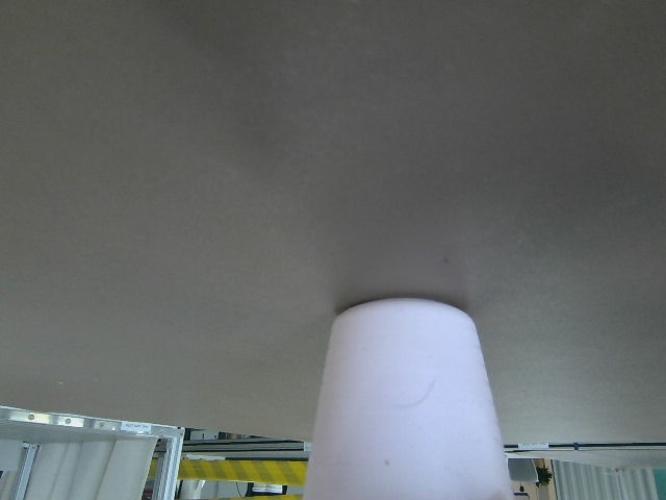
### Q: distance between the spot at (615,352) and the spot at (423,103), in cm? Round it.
About 21cm, straight-line.

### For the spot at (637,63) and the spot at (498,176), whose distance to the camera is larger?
the spot at (498,176)

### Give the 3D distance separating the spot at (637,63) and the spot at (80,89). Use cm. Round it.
The distance is about 10cm.

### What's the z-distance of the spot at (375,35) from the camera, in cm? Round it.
About 8cm.

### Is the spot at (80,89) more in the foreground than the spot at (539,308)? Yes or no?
Yes

